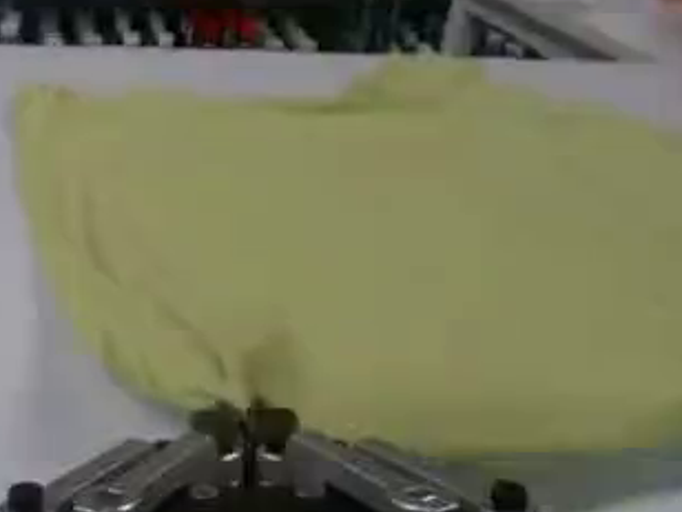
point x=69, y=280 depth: 33.4 cm
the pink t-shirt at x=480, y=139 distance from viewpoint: not in this picture
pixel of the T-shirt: x=419, y=247
